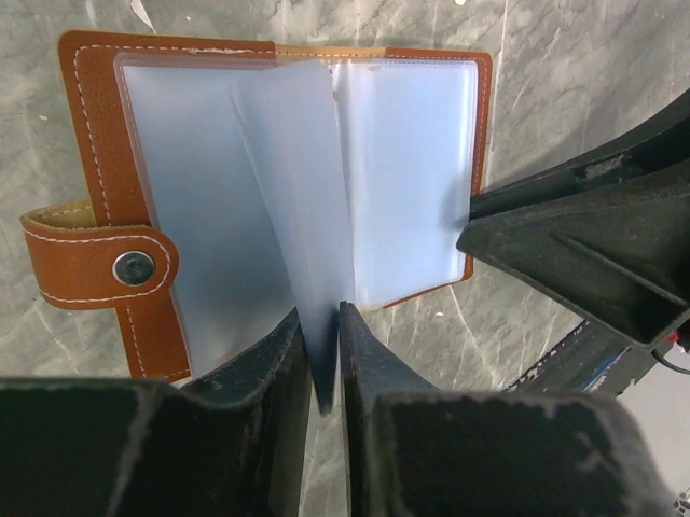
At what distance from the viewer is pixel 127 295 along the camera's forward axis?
11.5cm

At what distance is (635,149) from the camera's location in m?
0.161

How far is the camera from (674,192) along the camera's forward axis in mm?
132

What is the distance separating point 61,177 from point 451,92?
136mm

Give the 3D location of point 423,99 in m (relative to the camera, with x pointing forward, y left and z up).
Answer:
(0.159, -0.030, 0.061)

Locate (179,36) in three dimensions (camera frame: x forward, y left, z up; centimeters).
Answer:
(12.1, 4.7, 6.5)

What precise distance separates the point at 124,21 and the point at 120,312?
82mm

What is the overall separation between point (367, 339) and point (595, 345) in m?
0.282

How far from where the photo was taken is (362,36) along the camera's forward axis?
0.491 ft

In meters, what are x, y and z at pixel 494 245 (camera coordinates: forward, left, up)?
(0.168, -0.060, 0.006)

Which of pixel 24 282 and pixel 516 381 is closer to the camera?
pixel 24 282

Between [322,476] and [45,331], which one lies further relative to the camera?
[322,476]

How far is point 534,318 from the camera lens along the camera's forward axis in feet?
0.863

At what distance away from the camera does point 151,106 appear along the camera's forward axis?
114mm

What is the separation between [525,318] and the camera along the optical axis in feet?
0.846

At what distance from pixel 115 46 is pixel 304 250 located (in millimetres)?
76

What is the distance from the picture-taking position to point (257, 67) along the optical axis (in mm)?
125

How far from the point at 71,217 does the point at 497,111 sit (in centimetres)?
17.6

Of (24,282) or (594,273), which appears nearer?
(24,282)

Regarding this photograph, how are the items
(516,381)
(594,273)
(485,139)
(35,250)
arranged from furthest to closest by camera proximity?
(516,381), (485,139), (594,273), (35,250)

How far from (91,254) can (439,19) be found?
14.9 cm

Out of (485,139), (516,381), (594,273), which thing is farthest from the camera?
(516,381)

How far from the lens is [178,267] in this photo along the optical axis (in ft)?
0.397
